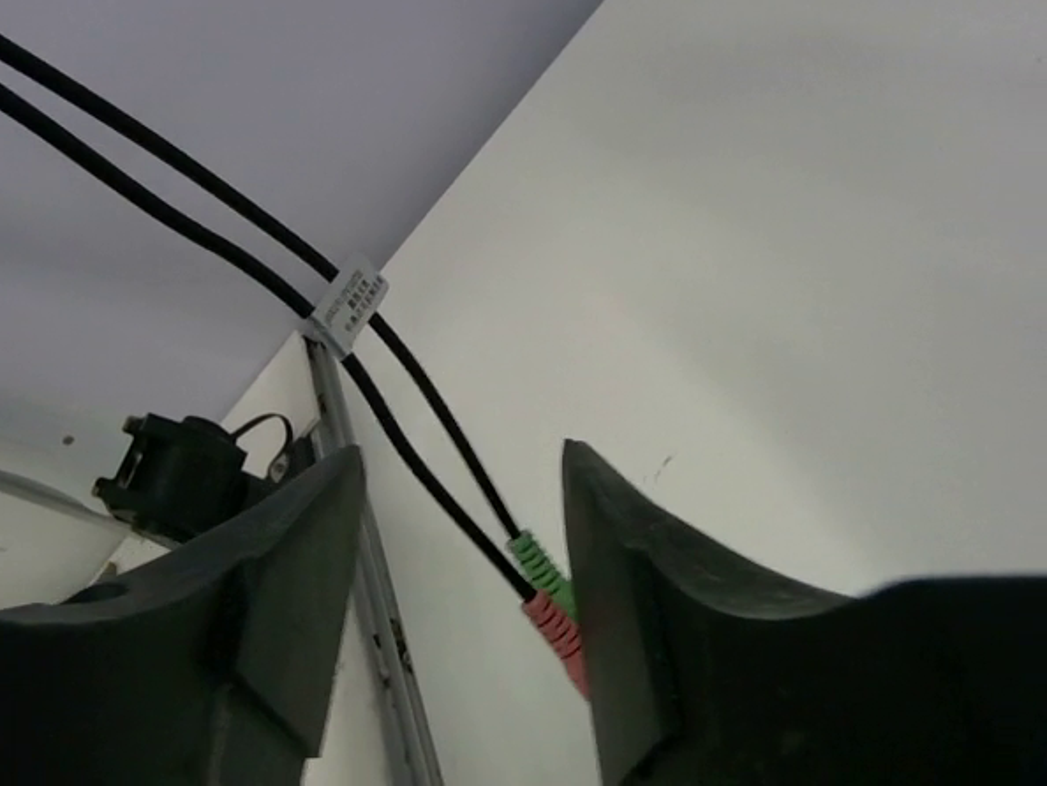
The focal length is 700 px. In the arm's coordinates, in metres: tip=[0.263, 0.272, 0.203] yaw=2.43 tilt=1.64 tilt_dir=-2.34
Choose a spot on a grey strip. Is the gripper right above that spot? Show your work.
Grey strip: at (409, 746)
Where the gripper would land: (817, 687)
Gap right in the image ≈ -0.219 m
Gap up in the image ≈ 0.027 m, ignoring height (the point only appears below the landing spot because of the viewpoint)
Image right, in the arm's axes = (cos(yaw), sin(yaw)) = (cos(2.43), sin(2.43)) = (-0.757, 0.653)
Image up, in the arm's axes = (-sin(yaw), cos(yaw)) = (-0.653, -0.757)
Move = gap right × image right + gap up × image up = -0.219 × (-0.757, 0.653) + 0.027 × (-0.653, -0.757) = (0.148, -0.163) m
Goal = tip + move = (0.263, 0.272) + (0.148, -0.163) = (0.411, 0.109) m
Length of the move = √(0.148² + (-0.163)²) = 0.220 m
Lined up (within 0.02 m)? 0.220 ≥ 0.02, so no
